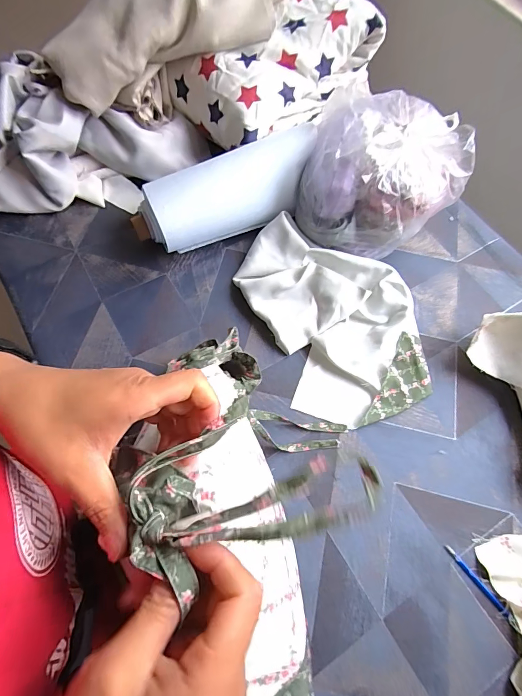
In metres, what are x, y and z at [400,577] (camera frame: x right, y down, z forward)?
(0.191, 0.314, 0.499)

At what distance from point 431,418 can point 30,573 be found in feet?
1.82

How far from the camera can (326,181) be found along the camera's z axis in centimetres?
61.6

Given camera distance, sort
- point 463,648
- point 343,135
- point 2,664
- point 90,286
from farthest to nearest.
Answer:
point 90,286 → point 343,135 → point 463,648 → point 2,664

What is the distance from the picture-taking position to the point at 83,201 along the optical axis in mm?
717

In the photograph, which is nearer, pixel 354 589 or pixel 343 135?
pixel 354 589

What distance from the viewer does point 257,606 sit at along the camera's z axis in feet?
0.57

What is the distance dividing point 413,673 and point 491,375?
0.43 m

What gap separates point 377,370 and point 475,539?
274 millimetres

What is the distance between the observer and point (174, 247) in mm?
652

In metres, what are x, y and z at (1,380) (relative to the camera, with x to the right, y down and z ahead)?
(-0.157, 0.020, 0.220)

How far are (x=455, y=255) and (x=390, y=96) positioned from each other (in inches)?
12.29

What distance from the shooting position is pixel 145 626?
170mm

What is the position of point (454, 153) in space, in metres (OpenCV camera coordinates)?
(0.300, -0.302, 0.563)

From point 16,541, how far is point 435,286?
0.70 m

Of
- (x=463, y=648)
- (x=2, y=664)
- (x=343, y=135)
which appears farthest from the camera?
(x=343, y=135)

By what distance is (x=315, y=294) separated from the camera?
61.7 cm

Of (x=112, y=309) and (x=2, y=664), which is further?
(x=112, y=309)

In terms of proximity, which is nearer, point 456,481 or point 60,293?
point 456,481

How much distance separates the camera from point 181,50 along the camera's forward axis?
65.8cm

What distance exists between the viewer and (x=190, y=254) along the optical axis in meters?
0.69

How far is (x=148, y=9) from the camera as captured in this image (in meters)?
0.61

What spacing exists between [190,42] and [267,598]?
0.83m
